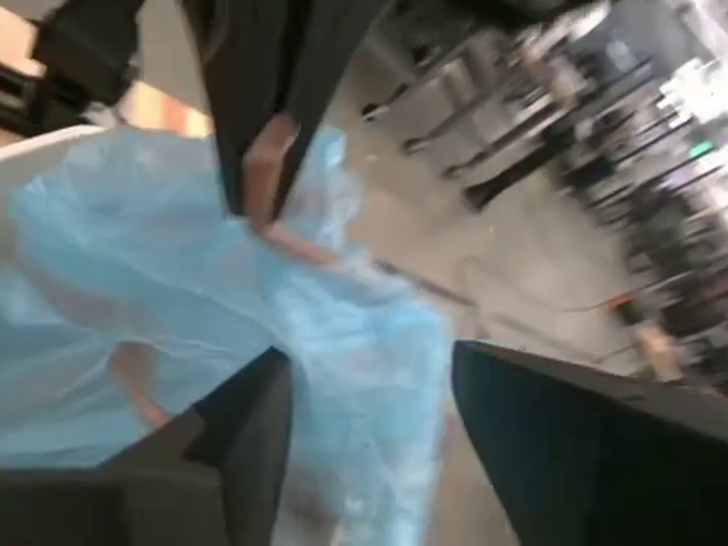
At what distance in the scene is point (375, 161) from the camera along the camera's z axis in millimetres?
3087

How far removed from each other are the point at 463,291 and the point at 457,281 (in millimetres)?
76

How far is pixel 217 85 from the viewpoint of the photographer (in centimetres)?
10.7

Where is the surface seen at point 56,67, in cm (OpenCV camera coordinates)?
(-28.6, -19.1, 43.4)

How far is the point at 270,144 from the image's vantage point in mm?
105

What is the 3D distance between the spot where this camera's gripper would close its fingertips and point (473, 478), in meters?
2.34

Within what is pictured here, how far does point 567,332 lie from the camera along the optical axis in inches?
165.48

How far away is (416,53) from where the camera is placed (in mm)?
3377

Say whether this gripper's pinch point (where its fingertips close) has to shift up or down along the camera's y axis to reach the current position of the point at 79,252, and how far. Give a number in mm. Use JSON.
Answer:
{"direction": "up", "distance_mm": 25}

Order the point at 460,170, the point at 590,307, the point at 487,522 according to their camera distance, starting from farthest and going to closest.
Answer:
the point at 590,307 > the point at 460,170 > the point at 487,522

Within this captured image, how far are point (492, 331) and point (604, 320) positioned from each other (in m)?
2.67

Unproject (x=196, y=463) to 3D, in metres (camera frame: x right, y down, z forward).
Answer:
(-0.021, 0.024, 0.059)

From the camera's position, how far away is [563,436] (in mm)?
69

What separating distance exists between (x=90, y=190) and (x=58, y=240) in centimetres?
1.8

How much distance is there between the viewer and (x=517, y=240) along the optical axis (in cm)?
444.0

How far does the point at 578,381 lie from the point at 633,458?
1.4 centimetres

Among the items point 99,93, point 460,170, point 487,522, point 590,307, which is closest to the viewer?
point 99,93

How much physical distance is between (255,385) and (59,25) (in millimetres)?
468

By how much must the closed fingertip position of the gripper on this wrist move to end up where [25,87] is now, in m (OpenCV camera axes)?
(-0.364, -0.218, 0.385)

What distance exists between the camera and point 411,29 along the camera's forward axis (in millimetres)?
3482

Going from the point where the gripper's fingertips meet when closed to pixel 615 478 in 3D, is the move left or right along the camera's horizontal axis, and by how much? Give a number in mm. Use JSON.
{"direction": "right", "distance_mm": 28}

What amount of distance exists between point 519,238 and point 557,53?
5.224ft

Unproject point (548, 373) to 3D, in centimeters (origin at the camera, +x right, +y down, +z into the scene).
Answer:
(2.8, 1.5, 7.7)

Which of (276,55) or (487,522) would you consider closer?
(276,55)

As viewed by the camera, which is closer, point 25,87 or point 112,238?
point 112,238

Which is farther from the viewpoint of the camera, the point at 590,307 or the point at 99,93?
the point at 590,307

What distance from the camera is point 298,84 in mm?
106
